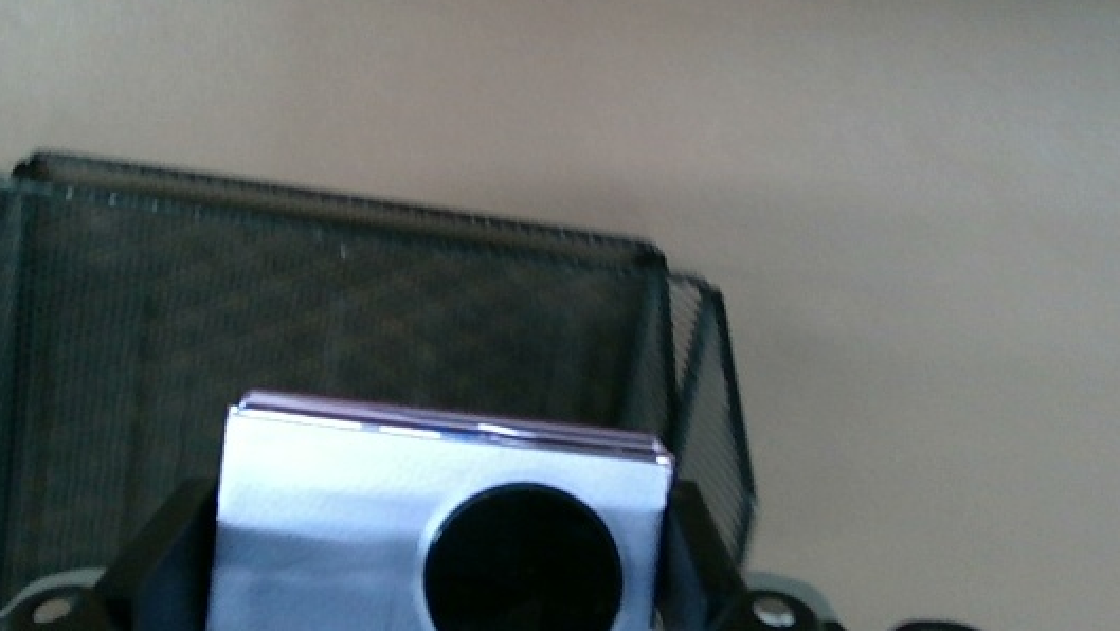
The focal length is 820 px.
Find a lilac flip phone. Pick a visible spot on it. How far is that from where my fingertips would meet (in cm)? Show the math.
Where the fingertips would meet: at (446, 509), depth ≈ 16.4 cm
Lilac flip phone: at (449, 564), depth ≈ 13.3 cm
Ahead = object depth - fingertip depth = 13.3 - 16.4 = -3.1 cm
Right of the fingertips ≈ 0.3 cm
Down from the fingertips ≈ -0.2 cm
Distance = √(ahead² + right² + down²) = √((-3.1)² + 0.3² + (-0.2)²) = 3.1 cm
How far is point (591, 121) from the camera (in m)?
0.328
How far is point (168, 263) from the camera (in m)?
0.309
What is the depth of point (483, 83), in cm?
32.0
